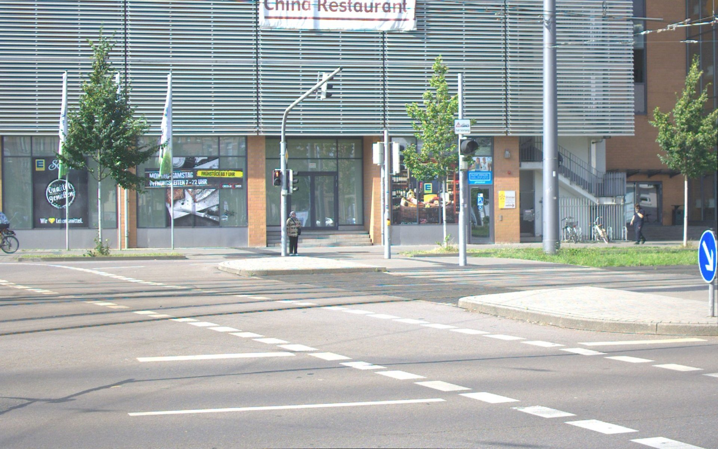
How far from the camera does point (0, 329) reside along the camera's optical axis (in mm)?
14776

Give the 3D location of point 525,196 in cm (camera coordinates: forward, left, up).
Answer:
(5565, -733, 100)

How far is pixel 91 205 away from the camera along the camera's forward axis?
172ft

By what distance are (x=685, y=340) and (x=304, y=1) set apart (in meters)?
41.3

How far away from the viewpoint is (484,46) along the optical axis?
2154 inches

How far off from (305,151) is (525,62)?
1026 cm

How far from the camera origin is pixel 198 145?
175 feet

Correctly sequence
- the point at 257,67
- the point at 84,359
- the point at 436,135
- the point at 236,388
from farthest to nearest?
1. the point at 257,67
2. the point at 436,135
3. the point at 84,359
4. the point at 236,388

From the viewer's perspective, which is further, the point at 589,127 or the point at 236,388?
the point at 589,127

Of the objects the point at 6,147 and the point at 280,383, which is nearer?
the point at 280,383

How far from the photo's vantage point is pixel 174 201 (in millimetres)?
53195

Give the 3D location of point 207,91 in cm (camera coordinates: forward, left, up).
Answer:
(5268, 613, 525)

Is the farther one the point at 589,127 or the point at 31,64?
the point at 589,127

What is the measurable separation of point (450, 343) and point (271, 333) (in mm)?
2088

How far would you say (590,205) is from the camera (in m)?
57.8

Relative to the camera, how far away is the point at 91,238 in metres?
52.5

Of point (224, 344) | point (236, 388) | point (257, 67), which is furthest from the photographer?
point (257, 67)

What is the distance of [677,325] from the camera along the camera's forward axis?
1414 cm

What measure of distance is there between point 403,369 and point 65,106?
1686 inches

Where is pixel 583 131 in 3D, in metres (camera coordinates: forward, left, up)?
(55.55, -9.83, 3.81)

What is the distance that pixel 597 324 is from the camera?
1477 cm

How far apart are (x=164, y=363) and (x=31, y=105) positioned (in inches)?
1654

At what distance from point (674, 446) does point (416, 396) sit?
2.39 meters
